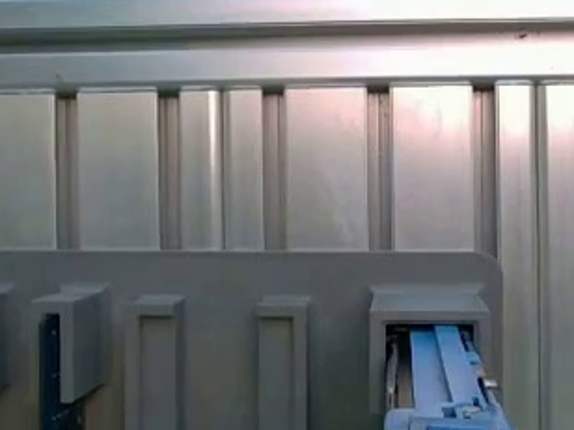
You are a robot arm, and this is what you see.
distance from the point at (x=136, y=201) to the flat grey plastic fixture plate located at (x=222, y=289)? Reply in plain English.
Answer:
The estimated distance from the flat grey plastic fixture plate located at (x=222, y=289) to the point at (x=136, y=201) is 47mm.
Which is closer to where the photo was taken from, the point at (x=382, y=369) or the flat grey plastic fixture plate located at (x=222, y=289)? Reply in plain English.
Answer:
Looking at the point at (x=382, y=369) and the flat grey plastic fixture plate located at (x=222, y=289), the camera sits closer to the point at (x=382, y=369).
What distance separates the point at (x=17, y=41) from the point at (x=382, y=369)? Reply in plain English.
Answer:
A string stretched from the point at (x=17, y=41) to the point at (x=382, y=369) would measure 184mm.
